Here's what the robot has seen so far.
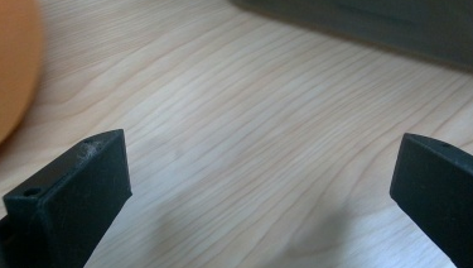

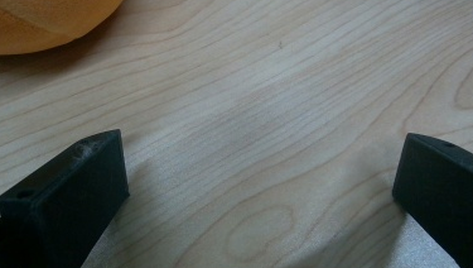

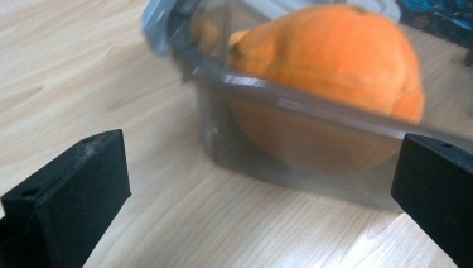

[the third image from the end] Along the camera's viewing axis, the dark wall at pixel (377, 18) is 16.6 cm out.
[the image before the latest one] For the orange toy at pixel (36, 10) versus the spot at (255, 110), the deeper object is the spot at (255, 110).
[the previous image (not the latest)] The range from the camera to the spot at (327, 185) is 9.7 cm.
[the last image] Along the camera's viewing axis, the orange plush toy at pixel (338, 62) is 13.5 cm out.
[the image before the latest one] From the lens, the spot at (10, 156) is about 10.1 cm away.
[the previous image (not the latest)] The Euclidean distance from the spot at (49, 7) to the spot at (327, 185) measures 10.8 cm.
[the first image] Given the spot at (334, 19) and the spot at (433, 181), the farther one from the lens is the spot at (334, 19).
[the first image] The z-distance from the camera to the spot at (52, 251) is 5.7 cm.
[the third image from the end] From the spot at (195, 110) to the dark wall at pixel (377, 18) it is 12.5 cm.
